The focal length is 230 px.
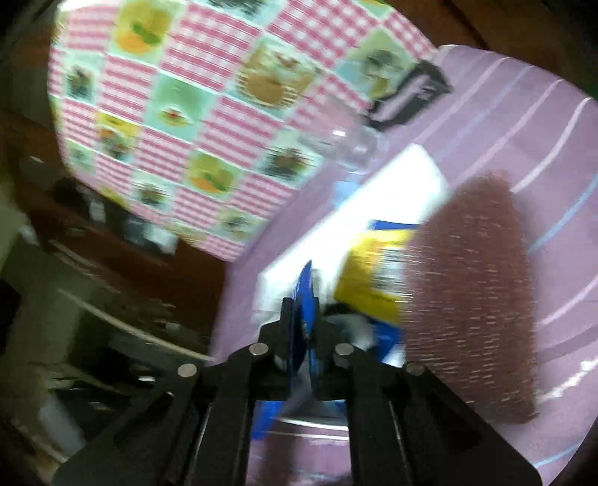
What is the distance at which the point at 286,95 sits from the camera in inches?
12.36

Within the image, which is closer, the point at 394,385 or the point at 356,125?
the point at 394,385

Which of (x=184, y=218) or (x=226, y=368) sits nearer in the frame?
(x=226, y=368)

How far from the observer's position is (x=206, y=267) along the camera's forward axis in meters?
0.843

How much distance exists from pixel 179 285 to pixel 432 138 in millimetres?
1060

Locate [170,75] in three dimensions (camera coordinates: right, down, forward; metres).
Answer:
(-0.200, -0.271, 0.246)

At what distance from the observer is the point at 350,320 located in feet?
0.530

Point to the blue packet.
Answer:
(305, 288)

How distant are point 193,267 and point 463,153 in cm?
91.0

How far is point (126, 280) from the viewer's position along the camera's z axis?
39.07 inches

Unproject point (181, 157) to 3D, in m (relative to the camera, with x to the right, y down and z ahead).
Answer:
(-0.232, -0.181, 0.398)

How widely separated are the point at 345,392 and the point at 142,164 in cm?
54.0

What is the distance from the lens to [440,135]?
18.3cm

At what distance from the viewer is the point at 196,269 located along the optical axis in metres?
0.853

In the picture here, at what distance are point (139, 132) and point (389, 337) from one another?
505 millimetres

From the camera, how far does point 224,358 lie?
1.560 feet

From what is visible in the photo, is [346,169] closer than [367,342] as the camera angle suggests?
No

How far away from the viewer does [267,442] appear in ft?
0.686
